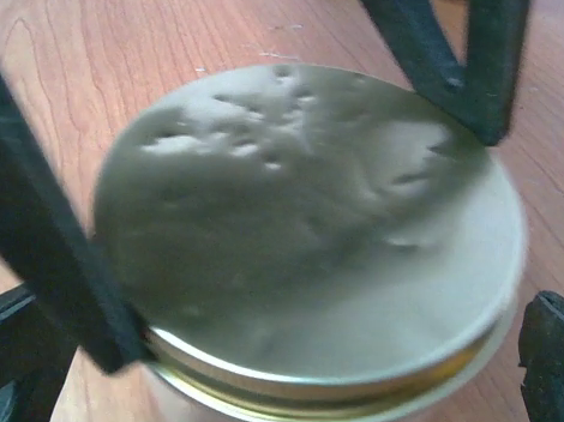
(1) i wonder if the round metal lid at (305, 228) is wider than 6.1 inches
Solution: no
